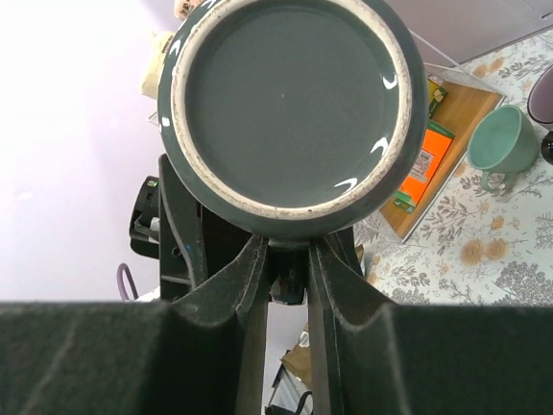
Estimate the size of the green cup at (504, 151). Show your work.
Actual span ≈ 9.2 cm
Endpoints: (486, 116), (517, 175)
Span in pixels = √((517 - 486)² + (175 - 116)²) = 67 px
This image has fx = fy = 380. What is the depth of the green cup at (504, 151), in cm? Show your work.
Distance = focal length × actual span / span in pixels = 380 × 9.2 / 67 = 52.2 cm
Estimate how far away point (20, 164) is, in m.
0.753
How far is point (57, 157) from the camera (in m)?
0.768
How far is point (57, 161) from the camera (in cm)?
76.9
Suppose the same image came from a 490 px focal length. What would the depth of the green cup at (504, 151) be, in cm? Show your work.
Distance = focal length × actual span / span in pixels = 490 × 9.2 / 67 = 67.3 cm
